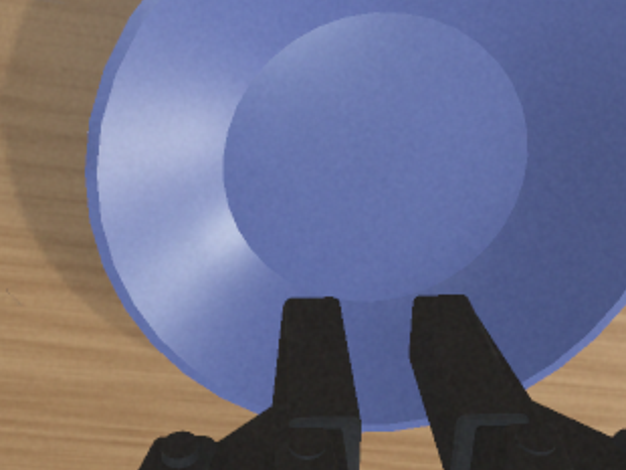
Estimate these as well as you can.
Which is closer to the camera if you compare the point at <130, 27> and the plate at pixel <388, 130>?

The point at <130, 27> is closest.

Which is closer to the camera if you compare the point at <400, 275> and the point at <582, 5>?

The point at <582, 5> is closest.

Where along the depth axis is the point at <526, 214>, counting from the camera?

Looks like 0.209 m.

Report the depth value at the point at <396, 210>.

Approximately 0.206 m.

